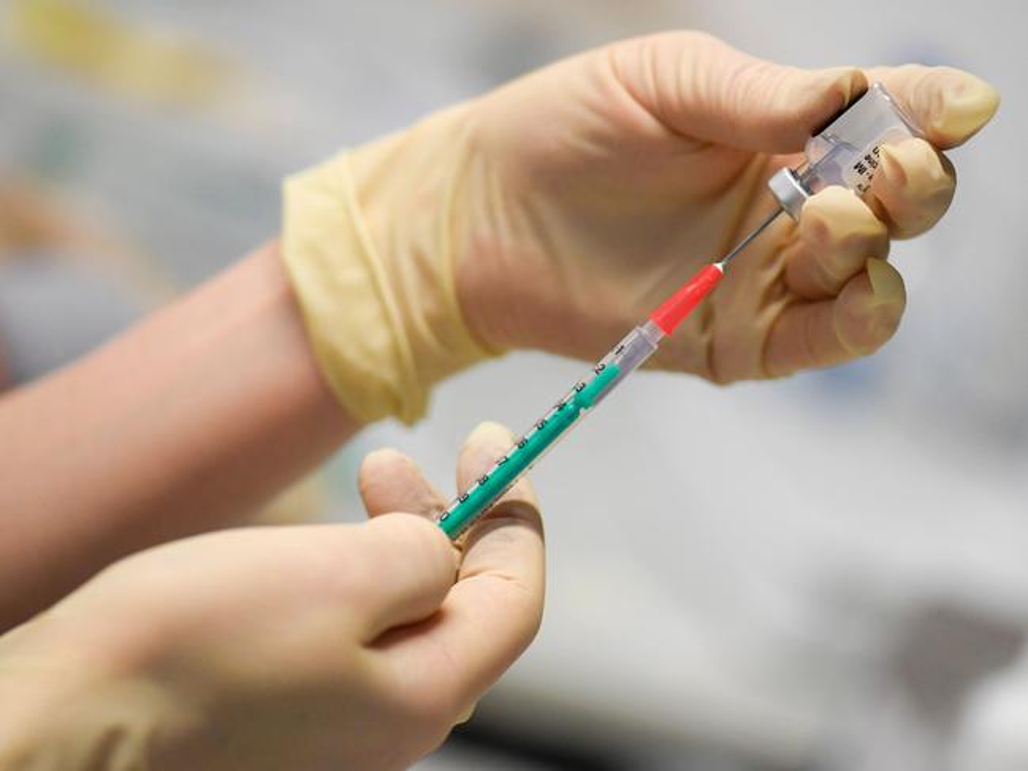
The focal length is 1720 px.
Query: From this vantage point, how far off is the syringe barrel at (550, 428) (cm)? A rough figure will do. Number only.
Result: 35
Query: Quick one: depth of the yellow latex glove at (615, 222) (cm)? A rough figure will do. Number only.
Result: 42
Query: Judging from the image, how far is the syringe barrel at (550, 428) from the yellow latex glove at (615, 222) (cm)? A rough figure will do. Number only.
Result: 9
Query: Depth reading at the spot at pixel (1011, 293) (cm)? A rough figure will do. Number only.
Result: 58
